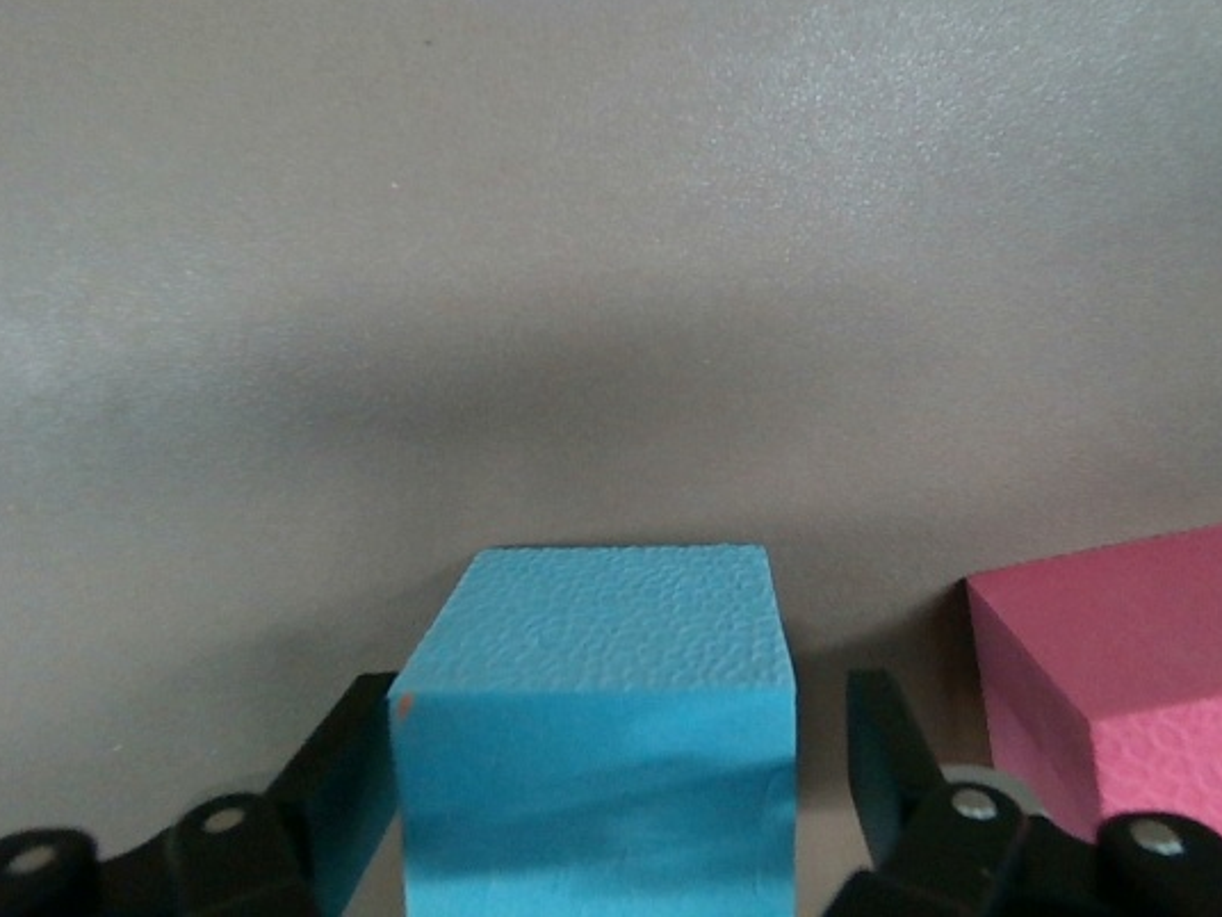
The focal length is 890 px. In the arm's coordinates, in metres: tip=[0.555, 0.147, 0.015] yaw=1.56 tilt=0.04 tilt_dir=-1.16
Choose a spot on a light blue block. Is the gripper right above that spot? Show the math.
Light blue block: pixel (593, 724)
Going straight down, the gripper lands at: (626, 694)
Gap right in the picture ~ -0.001 m
Gap up in the picture ~ 0.015 m (measured parallel to the ground, though from here the point appears below the landing spot)
Picture right, in the arm's axes = (cos(yaw), sin(yaw)) = (cos(1.56), sin(1.56)) = (0.011, 1.000)
Picture up, in the arm's axes = (-sin(yaw), cos(yaw)) = (-1.000, 0.011)
Move = gap right * picture right + gap up * picture up = -0.001 * (0.011, 1.000) + 0.015 * (-1.000, 0.011) = (-0.015, -0.001) m
Goal = tip + move = (0.555, 0.147) + (-0.015, -0.001) = (0.540, 0.146) m
Length of the move = sqrt((-0.015)**2 + (-0.001)**2) = 0.015 m
Lined up (within 0.02 m)? 0.015 < 0.02, so yes
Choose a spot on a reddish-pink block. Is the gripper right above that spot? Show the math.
Reddish-pink block: pixel (1216, 699)
Going straight down, the gripper lands at: (626, 694)
Gap right in the picture ~ 0.087 m
Gap up in the picture ~ 0.018 m
Picture right, in the arm's axes = (cos(yaw), sin(yaw)) = (cos(1.56), sin(1.56)) = (0.011, 1.000)
Picture up, in the arm's axes = (-sin(yaw), cos(yaw)) = (-1.000, 0.011)
Move = gap right * picture right + gap up * picture up = 0.087 * (0.011, 1.000) + 0.018 * (-1.000, 0.011) = (-0.017, 0.087) m
Goal = tip + move = (0.555, 0.147) + (-0.017, 0.087) = (0.538, 0.234) m
Length of the move = sqrt((-0.017)**2 + 0.087**2) = 0.089 m
Lined up (within 0.02 m)? 0.089 >= 0.02, so no
